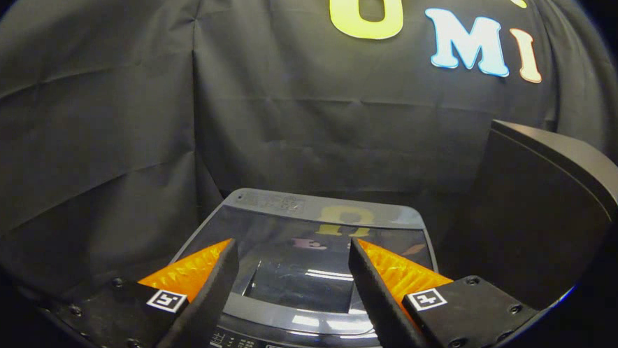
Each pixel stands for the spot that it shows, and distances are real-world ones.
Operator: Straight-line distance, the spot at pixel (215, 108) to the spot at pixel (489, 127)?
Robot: About 1074 mm.
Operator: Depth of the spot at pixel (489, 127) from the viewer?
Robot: About 691 mm.
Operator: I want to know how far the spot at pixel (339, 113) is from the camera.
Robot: About 764 mm.
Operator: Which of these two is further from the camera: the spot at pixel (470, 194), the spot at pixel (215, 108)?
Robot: The spot at pixel (470, 194).
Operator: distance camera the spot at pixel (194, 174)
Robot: About 708 mm.
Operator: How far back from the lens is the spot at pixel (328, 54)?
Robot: About 679 mm.
